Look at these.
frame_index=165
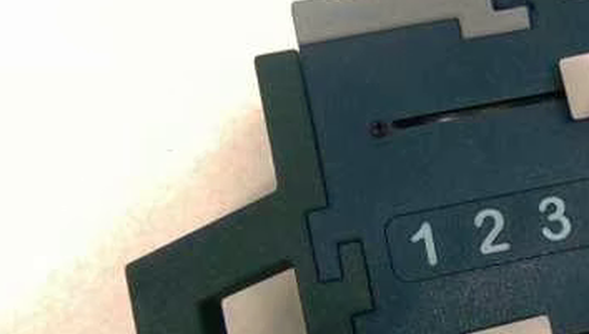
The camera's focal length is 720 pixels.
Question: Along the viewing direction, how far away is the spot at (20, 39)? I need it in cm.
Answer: 26.7 centimetres

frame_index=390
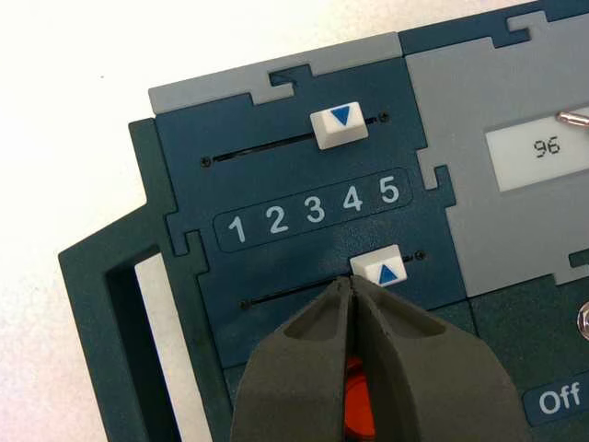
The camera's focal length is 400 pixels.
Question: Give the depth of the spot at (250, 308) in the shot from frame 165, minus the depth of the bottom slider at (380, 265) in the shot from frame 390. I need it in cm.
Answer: 9.8 centimetres

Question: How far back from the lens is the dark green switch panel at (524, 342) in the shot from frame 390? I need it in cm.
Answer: 15.2 centimetres

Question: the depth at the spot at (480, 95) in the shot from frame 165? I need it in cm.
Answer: 16.4 centimetres

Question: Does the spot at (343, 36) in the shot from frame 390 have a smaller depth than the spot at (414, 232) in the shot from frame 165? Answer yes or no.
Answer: No

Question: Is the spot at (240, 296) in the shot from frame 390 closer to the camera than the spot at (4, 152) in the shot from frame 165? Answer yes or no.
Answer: Yes

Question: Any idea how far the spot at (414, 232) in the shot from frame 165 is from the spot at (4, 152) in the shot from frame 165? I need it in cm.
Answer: 16.3 centimetres

